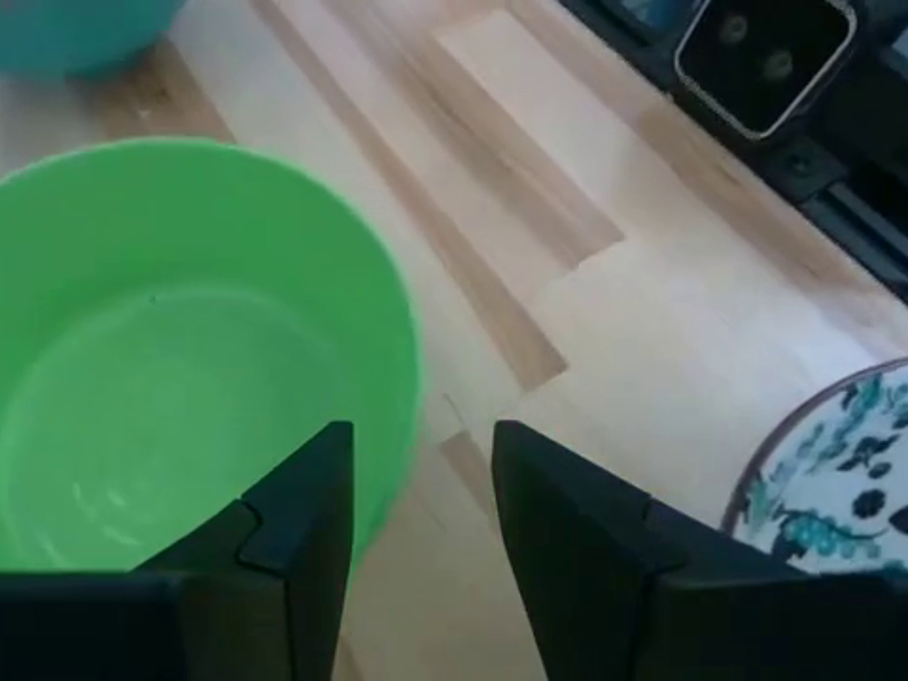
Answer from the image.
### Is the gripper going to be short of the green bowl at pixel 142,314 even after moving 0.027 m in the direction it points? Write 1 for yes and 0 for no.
1

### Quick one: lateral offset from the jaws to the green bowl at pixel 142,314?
Just about 0.074 m left.

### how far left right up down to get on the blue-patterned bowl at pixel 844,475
0.079 m right and 0.006 m down should do it.

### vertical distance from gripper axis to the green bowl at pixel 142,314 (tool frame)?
Go 0.005 m up.

